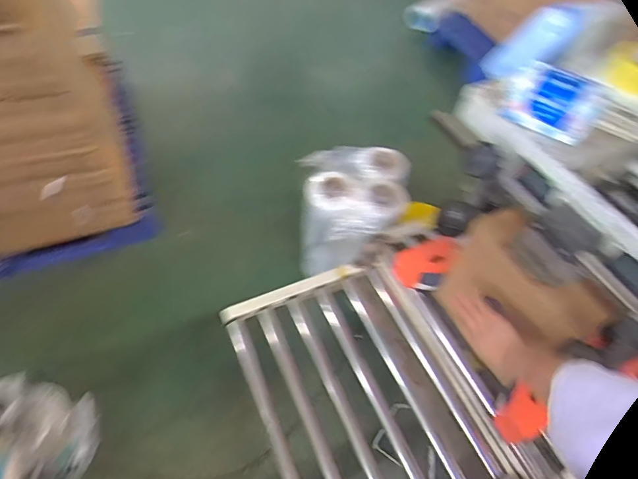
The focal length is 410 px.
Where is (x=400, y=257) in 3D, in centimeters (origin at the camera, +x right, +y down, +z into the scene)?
(20.5, 4.6, 104.3)

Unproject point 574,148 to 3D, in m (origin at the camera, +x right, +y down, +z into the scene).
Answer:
(0.432, -0.154, 0.700)

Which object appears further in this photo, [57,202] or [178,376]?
[178,376]

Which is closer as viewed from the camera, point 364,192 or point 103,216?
point 364,192

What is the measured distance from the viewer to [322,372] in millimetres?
941

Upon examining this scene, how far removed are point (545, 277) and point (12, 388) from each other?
34.78 inches

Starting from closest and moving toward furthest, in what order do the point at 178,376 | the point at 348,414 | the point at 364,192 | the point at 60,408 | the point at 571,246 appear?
the point at 571,246
the point at 60,408
the point at 348,414
the point at 364,192
the point at 178,376

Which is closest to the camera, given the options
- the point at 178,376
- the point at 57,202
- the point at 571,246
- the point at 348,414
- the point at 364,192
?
the point at 571,246

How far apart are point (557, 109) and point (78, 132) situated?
1.260 m

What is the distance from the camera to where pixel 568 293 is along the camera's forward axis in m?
0.673

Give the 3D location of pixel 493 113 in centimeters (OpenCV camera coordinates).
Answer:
(32.9, -23.7, 78.1)

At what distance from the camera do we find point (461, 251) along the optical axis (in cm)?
95.0

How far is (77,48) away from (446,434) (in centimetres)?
174.7

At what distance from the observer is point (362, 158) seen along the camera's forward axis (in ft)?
4.197

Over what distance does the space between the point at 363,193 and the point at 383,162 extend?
0.162 m

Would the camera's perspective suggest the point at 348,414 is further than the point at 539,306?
Yes

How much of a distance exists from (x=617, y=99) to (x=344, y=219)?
67.0 centimetres

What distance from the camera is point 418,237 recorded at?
112.7cm

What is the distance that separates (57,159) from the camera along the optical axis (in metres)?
1.290

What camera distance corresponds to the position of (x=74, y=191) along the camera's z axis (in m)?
1.388

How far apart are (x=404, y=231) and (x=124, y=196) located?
0.984 m

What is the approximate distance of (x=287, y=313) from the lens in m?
0.984

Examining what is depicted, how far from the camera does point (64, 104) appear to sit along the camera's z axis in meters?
1.185
